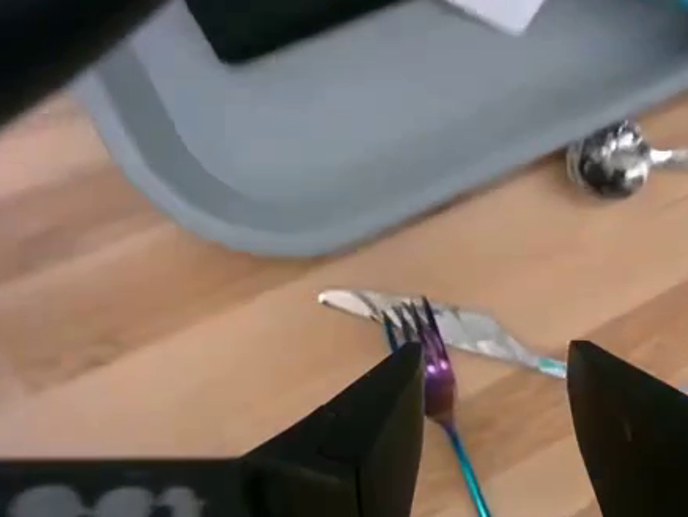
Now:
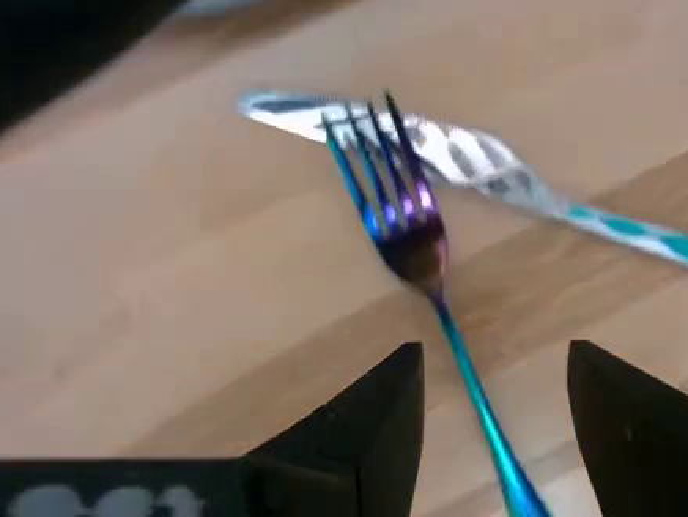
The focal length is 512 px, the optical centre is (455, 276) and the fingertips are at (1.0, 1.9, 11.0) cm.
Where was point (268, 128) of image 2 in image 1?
[336, 311]
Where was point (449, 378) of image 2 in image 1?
[456, 485]
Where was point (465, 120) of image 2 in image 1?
[469, 306]
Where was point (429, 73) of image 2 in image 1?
[446, 277]
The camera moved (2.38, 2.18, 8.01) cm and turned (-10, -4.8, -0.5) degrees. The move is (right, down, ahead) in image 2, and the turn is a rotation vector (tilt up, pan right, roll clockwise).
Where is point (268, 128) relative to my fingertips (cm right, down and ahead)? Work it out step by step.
In image 1: (336, 311)
Lens distortion: small
Corrected for the turn = (336, 311) rotated by (10, 4.8, 0.5) degrees = (380, 221)
Disparity in x = 380 - 268 = 112 px
Pixels from centre = 380 - 455 = -75 px
Depth = (focal length * move right - pixels from centre * move ahead) / disparity = (512 * 2.38 - (-75) * 8.01) / 112 = (1218.56 - (-600.75)) / 112 = 1819.31 / 112 = 16.2 cm
Right of the camera = (x - centre x) * depth / focal length = (268 - 455) * 16.2 / 512 = -5.9 cm
Down from the camera = (y - centre y) * depth / focal length = (128 - 276) * 16.2 / 512 = -4.7 cm
From the fingertips = (right, down, depth) - fingertips = (-5.9, -4.7, 16.2) - (1.0, 1.9, 11.0) = (-6.9, -6.6, 5.2) cm
If I closed now, would that point be between the fingertips? no
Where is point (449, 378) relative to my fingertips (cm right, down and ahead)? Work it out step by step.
In image 1: (456, 485)
Lens distortion: small
Corrected for the turn = (456, 485) rotated by (10, 4.8, 0.5) degrees = (497, 387)
Disparity in x = 497 - 449 = 48 px
Pixels from centre = 497 - 455 = 42 px
Depth = (focal length * move right - pixels from centre * move ahead) / disparity = (512 * 2.38 - 42 * 8.01) / 48 = (1218.56 - 336.42) / 48 = 882.14 / 48 = 18.4 cm
Right of the camera = (x - centre x) * depth / focal length = (449 - 455) * 18.4 / 512 = -0.2 cm
Down from the camera = (y - centre y) * depth / focal length = (378 - 276) * 18.4 / 512 = 3.7 cm
From the fingertips = (right, down, depth) - fingertips = (-0.2, 3.7, 18.4) - (1.0, 1.9, 11.0) = (-1.2, 1.8, 7.4) cm
If I closed now, would that point be between the fingertips? no
